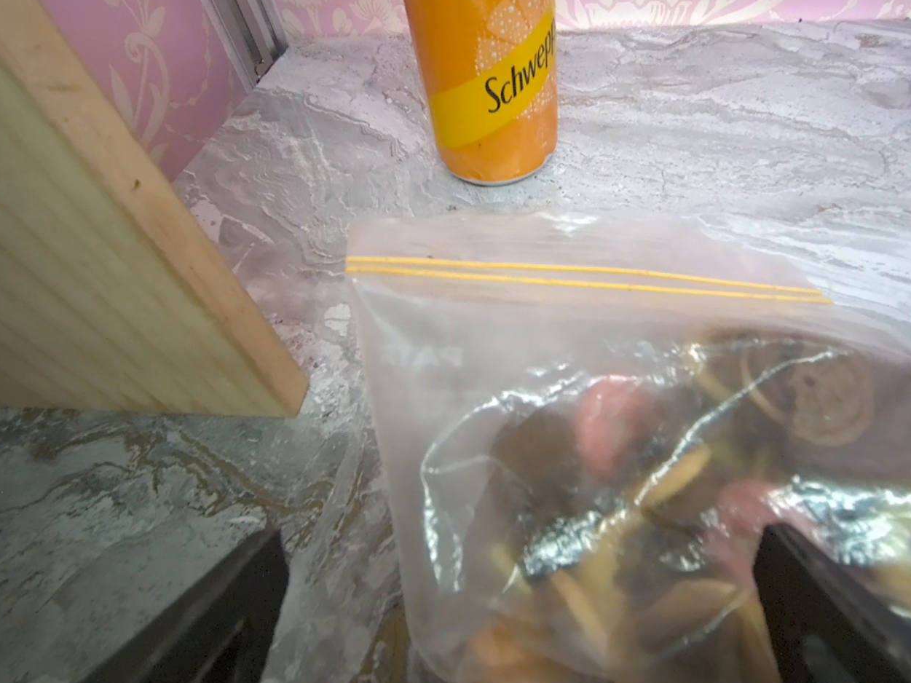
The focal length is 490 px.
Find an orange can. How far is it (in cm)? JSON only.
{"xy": [480, 32], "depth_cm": 19.3}
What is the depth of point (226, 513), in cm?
16.0
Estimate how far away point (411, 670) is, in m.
0.13
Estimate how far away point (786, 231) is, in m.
0.22
